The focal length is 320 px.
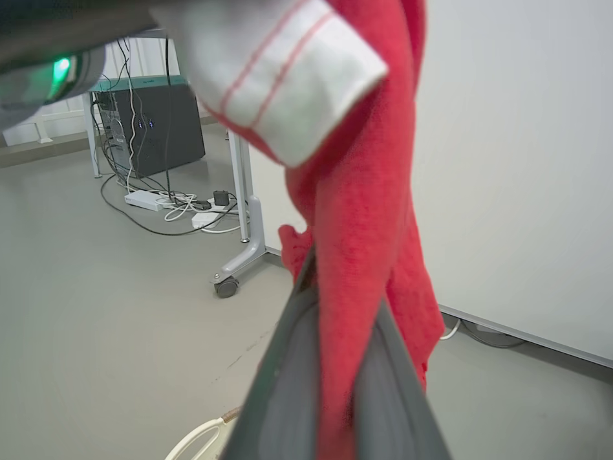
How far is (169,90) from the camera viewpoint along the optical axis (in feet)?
6.231

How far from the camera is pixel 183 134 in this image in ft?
6.940

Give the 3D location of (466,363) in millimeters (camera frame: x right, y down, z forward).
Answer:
(364, 306, 684)

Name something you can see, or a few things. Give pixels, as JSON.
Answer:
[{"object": "red cloth", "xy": [355, 225]}]

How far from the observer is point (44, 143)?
7.592ft

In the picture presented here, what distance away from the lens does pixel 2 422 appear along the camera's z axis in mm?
627

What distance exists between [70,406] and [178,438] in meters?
0.248

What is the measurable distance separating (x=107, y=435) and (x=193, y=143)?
1.924 m

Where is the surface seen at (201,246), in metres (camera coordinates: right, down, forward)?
(-0.379, 0.062, 1.188)

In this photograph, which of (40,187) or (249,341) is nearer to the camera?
(249,341)

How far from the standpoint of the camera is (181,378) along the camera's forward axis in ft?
2.289

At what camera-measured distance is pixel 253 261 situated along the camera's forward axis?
108.8cm

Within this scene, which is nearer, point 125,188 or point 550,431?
point 550,431

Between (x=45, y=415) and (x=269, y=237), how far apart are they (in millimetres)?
628

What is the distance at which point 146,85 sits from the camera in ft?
5.742

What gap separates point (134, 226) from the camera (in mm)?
1339

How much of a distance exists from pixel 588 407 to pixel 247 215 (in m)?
1.078

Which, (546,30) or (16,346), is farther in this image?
(16,346)
